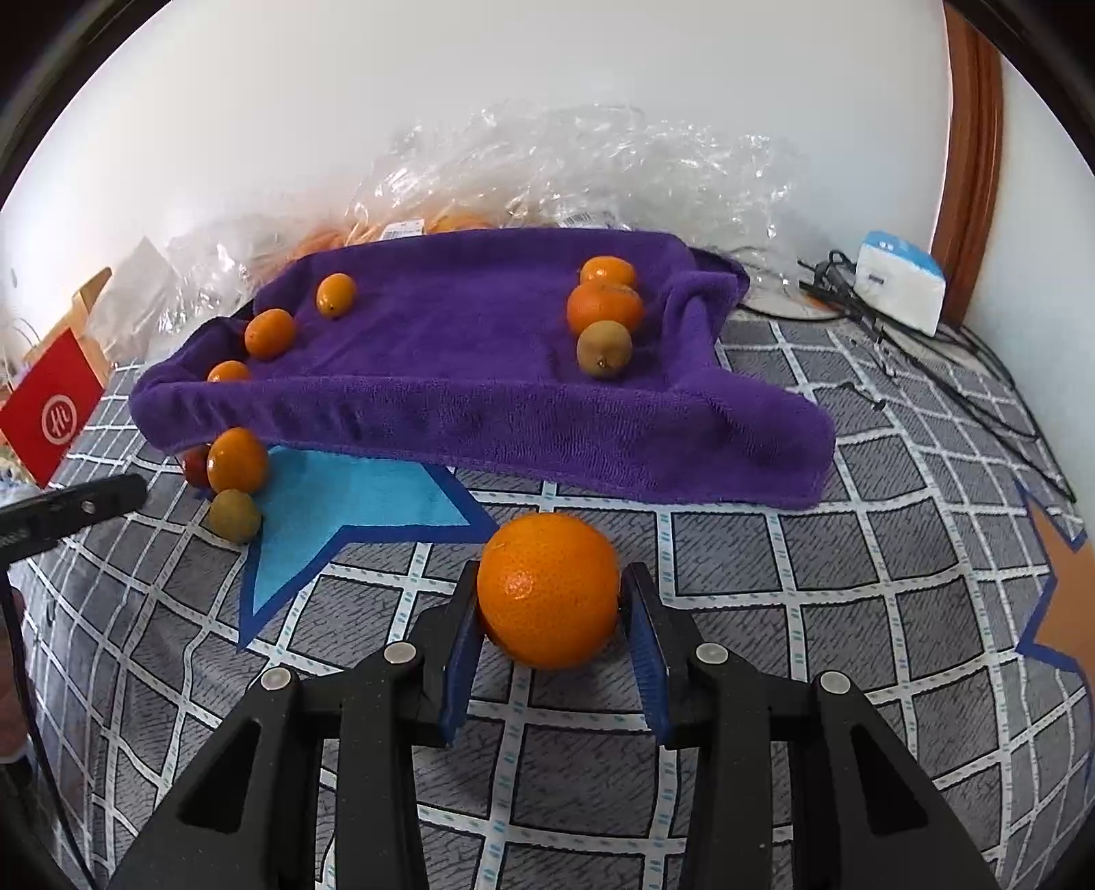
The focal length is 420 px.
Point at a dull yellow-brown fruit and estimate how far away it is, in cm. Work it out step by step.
Location: (606, 341)
Opposite edges: (577, 349), (632, 349)
Apparent span = 632 - 577 = 55 px
Real span ≈ 2.5 cm
Depth = focal length · real span / apparent span = 420 · 2.5 / 55 = 19.1 cm
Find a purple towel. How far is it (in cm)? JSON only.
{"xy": [450, 363], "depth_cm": 21.4}
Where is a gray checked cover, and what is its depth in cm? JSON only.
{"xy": [907, 585], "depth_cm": 11.1}
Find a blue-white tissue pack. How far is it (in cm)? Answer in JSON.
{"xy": [891, 273], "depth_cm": 24.6}
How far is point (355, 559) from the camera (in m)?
0.143
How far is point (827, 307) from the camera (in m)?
0.275
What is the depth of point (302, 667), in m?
0.110
